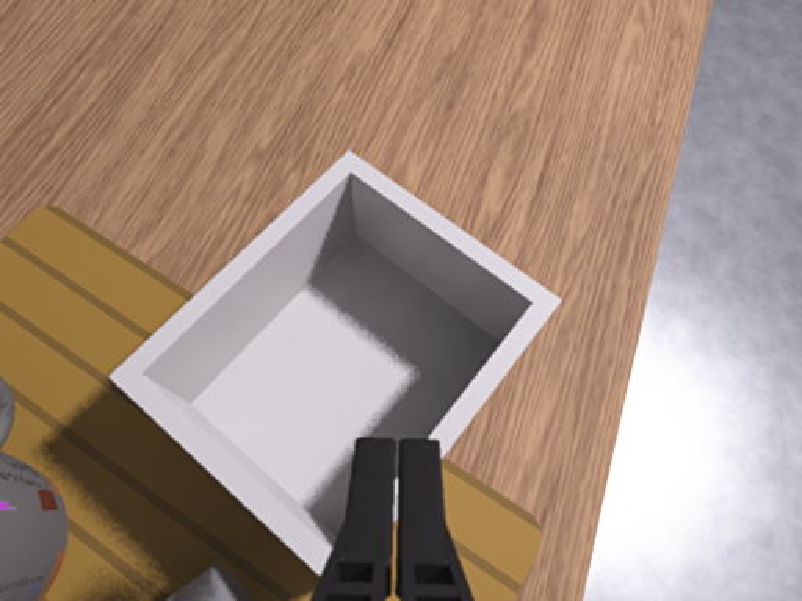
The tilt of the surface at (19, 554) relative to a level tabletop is 86°.
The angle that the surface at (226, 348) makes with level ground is 90°.
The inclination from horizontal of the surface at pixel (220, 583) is 90°.
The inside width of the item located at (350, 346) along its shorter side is 9.5 centimeters.
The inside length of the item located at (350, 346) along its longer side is 11.5 centimeters.
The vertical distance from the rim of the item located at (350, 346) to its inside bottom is 5.5 centimeters.
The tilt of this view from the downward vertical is 22°.
